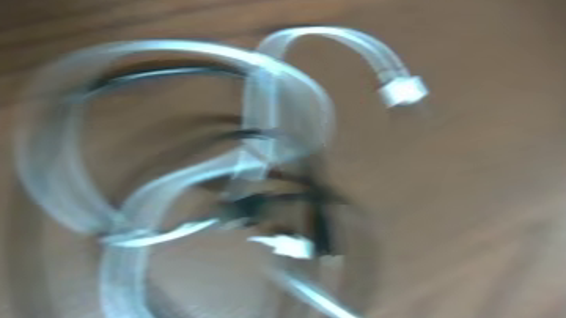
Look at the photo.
Figure out whether the spot at column 301, row 197 or the spot at column 22, row 88 is nearer the camera.
spot at column 22, row 88

